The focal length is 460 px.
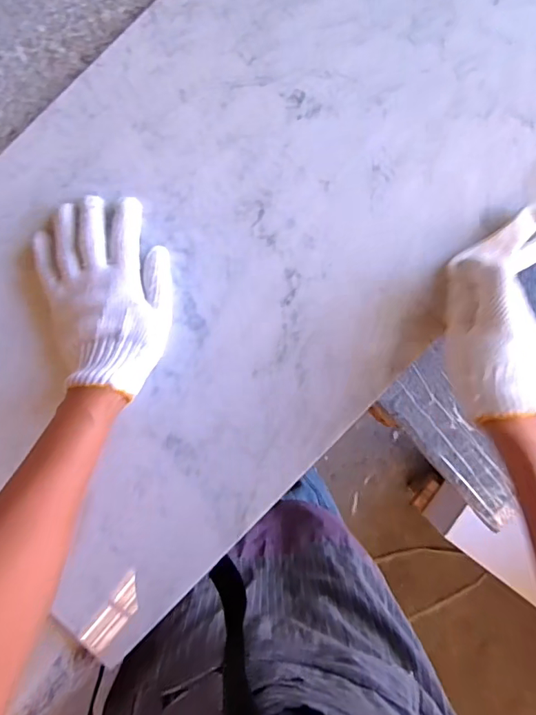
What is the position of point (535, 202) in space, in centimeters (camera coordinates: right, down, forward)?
(24.1, -14.6, 41.3)

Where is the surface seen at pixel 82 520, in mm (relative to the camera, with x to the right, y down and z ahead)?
(-170, 140, 430)

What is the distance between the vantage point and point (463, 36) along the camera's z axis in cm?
38.9

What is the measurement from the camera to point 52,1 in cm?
36.8

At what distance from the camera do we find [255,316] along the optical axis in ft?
1.361

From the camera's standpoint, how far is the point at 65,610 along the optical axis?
44.7cm

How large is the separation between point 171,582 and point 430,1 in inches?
23.06

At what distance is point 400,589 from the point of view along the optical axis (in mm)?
1306

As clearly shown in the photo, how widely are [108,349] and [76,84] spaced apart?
24.5 cm

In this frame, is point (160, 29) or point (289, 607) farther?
point (289, 607)

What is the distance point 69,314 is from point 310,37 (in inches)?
12.93

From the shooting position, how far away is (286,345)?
1.389ft

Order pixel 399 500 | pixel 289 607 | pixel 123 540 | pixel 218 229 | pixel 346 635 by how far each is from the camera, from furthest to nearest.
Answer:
pixel 399 500, pixel 289 607, pixel 346 635, pixel 123 540, pixel 218 229

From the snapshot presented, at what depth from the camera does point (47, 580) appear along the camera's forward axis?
30.4 centimetres

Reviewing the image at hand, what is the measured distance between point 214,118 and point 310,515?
0.639 metres

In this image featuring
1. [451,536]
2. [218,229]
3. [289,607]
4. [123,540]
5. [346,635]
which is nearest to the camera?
[218,229]

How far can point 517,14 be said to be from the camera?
0.391 meters

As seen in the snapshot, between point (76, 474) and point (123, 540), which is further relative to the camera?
point (123, 540)

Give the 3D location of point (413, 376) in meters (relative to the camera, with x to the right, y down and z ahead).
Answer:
(0.186, 0.015, 0.623)

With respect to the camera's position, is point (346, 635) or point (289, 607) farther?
point (289, 607)

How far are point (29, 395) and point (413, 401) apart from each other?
45.9cm

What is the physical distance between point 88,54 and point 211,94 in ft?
0.426

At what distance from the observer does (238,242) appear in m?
0.403
